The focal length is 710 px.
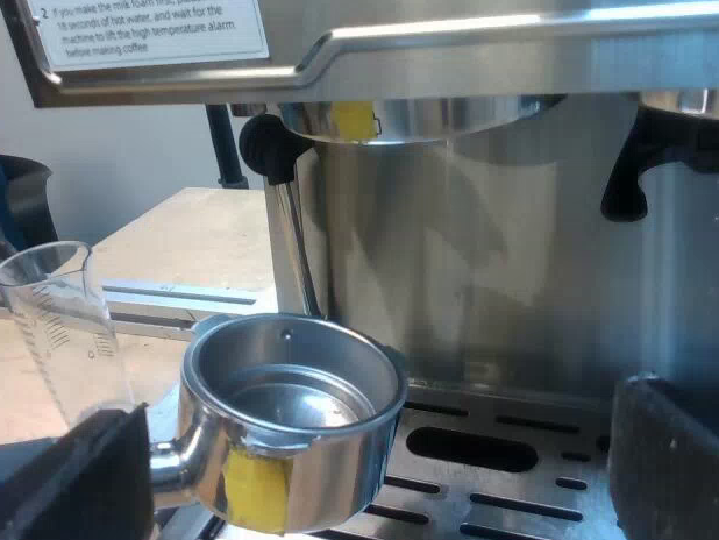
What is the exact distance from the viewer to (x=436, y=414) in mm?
322

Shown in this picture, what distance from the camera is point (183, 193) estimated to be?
31.76 inches

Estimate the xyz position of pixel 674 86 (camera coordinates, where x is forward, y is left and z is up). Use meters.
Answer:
(0.146, -0.064, 0.037)

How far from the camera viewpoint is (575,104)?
0.265 meters

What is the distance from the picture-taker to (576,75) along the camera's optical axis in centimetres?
15.2

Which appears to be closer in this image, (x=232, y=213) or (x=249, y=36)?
(x=249, y=36)

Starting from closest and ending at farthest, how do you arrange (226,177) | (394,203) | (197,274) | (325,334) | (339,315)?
1. (325,334)
2. (394,203)
3. (339,315)
4. (197,274)
5. (226,177)

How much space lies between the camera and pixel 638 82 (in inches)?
5.85

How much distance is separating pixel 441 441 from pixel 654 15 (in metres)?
0.209

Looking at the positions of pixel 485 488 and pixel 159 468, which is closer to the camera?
pixel 159 468

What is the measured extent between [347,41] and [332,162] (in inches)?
5.70

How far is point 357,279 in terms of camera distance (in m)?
0.335

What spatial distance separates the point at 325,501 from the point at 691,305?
0.590ft

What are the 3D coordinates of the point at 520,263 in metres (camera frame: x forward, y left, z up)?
(0.300, -0.068, 0.003)

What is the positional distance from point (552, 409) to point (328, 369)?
0.466ft

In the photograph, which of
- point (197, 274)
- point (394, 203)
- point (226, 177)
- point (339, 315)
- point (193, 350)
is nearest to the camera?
point (193, 350)

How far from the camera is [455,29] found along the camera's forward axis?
0.512ft

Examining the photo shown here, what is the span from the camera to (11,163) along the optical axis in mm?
1153

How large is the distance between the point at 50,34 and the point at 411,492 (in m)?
0.204

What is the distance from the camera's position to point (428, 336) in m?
0.334

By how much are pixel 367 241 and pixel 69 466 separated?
24.8cm

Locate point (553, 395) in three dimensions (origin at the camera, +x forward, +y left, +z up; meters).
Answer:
(0.321, -0.088, -0.057)

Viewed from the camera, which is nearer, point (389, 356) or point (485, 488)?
point (389, 356)
